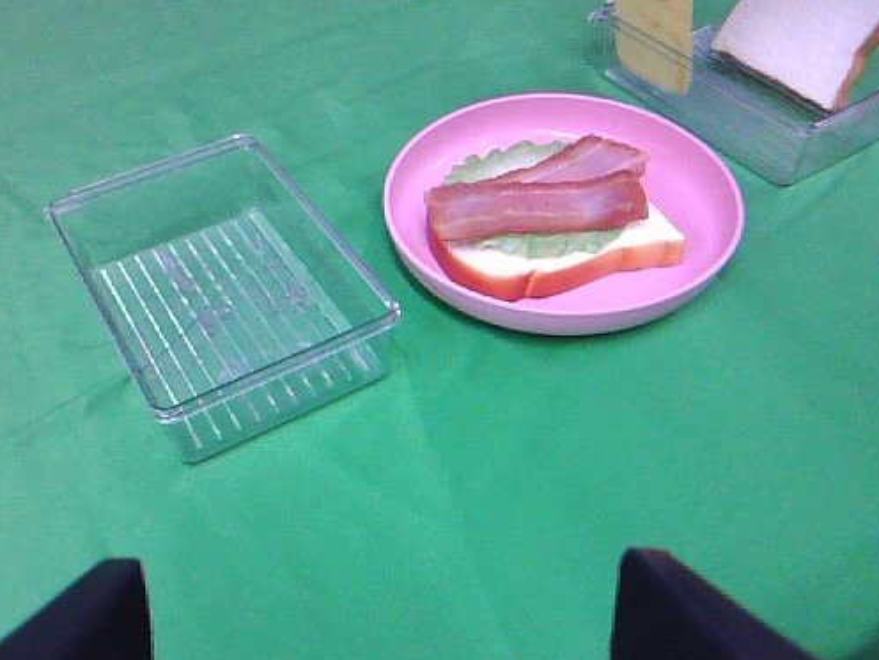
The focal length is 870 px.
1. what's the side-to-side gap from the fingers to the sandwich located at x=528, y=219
Right by 3.7 inches.
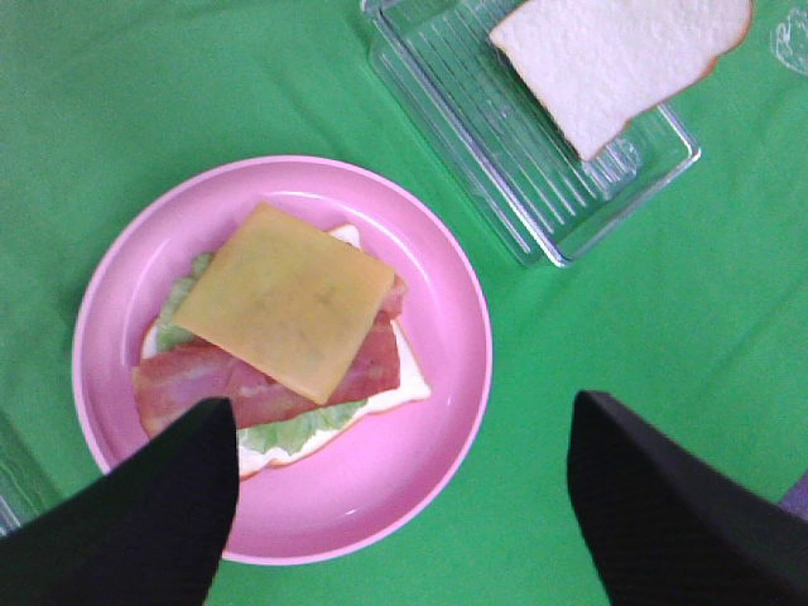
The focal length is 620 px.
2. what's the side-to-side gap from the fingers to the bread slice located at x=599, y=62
Right by 5.0 inches.
